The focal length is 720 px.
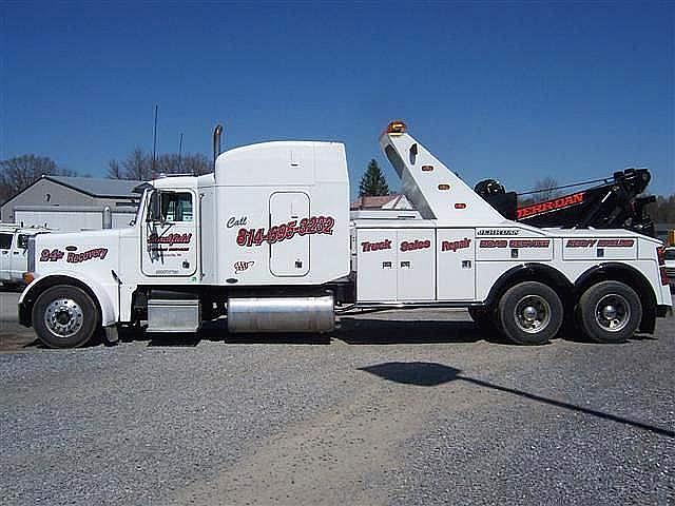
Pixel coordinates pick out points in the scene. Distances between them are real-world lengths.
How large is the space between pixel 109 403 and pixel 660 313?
9.03 m

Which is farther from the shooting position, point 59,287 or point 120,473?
point 59,287

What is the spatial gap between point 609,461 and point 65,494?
4157 mm

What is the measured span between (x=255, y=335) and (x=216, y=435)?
6.40 meters

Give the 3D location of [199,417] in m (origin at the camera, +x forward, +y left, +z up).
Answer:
(7.19, 1.37, -1.64)

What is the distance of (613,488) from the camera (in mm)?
5215

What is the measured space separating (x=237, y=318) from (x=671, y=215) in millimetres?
70082

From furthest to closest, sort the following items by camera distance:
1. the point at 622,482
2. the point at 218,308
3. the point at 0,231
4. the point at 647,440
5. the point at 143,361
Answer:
the point at 0,231, the point at 218,308, the point at 143,361, the point at 647,440, the point at 622,482

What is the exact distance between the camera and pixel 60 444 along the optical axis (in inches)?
248

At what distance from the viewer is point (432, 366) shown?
10039mm

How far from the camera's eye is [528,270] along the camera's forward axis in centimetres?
1180

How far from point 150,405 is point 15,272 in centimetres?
1927

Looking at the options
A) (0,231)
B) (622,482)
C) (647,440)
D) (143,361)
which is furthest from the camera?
(0,231)

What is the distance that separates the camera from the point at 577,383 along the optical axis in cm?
888

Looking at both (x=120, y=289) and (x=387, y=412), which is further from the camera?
(x=120, y=289)

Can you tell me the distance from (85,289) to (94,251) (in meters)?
0.66

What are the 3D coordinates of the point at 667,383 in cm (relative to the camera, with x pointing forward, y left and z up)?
(892, -406, -160)

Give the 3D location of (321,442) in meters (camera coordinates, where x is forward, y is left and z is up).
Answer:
(6.40, 0.14, -1.67)

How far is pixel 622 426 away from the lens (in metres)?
6.88

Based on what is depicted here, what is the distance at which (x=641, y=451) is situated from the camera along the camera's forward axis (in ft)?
20.0

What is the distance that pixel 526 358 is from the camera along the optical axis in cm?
1063

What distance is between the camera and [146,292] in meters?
11.9

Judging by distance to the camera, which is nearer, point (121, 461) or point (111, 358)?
point (121, 461)
